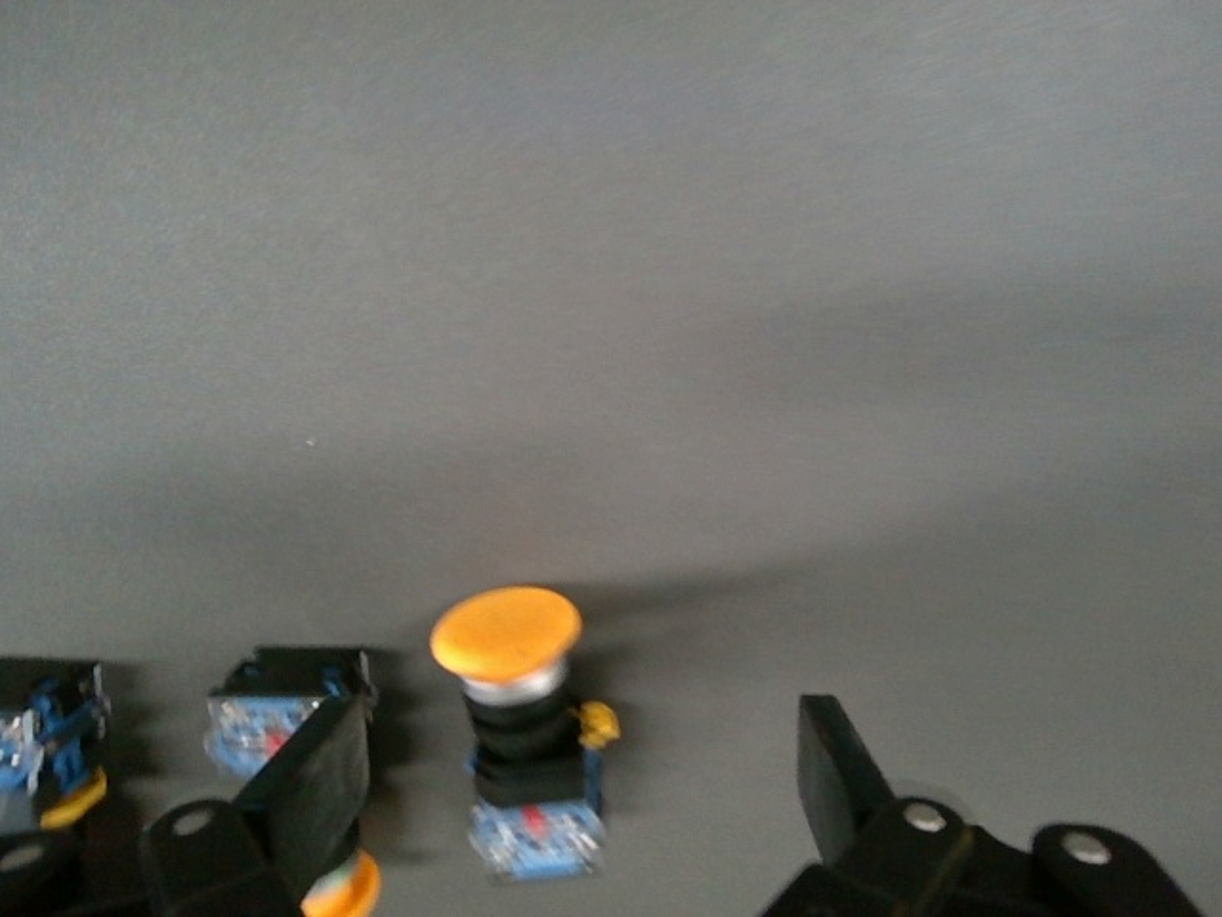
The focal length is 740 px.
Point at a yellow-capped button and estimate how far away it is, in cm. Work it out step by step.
Position in the image: (503, 635)
Edge pixels: (438, 661), (573, 607)
Apparent size = √((573 − 438)² + (661 − 607)²) = 145 px
Physical size ≈ 3.9 cm
Distance from the camera = focal length × physical size / apparent size = 740 × 3.9 / 145 = 19.9 cm
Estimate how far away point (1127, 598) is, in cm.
22.1
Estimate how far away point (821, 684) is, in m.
0.228
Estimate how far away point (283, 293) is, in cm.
19.5
